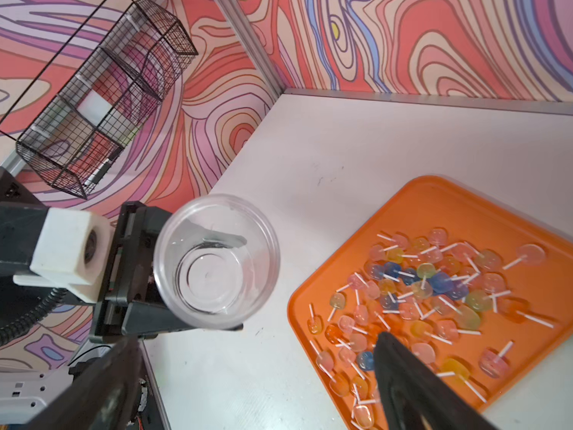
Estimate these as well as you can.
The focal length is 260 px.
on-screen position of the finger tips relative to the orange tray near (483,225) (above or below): below
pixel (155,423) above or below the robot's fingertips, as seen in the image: below
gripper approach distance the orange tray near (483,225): 22.2 cm
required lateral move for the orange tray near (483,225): right
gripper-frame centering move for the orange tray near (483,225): right 28.8 cm / down 8.7 cm
